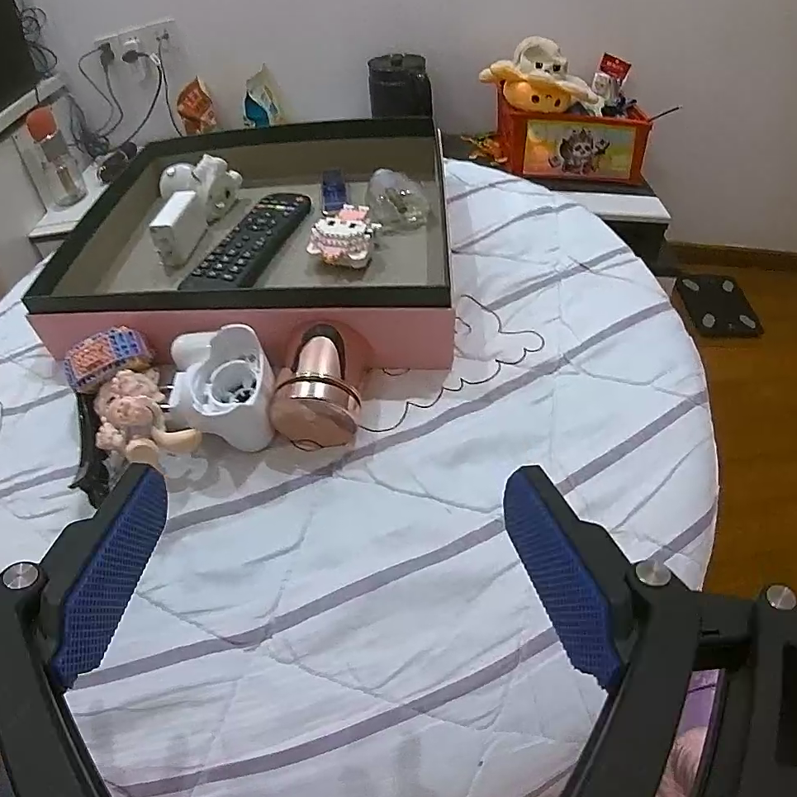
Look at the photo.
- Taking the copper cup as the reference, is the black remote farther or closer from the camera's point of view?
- farther
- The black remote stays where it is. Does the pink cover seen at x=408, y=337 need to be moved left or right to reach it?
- left
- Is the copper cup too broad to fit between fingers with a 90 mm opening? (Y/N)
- N
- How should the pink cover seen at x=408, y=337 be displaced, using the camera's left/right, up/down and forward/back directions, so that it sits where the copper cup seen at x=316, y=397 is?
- left: 49 mm, down: 29 mm and back: 34 mm
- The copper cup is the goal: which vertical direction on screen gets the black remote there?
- down
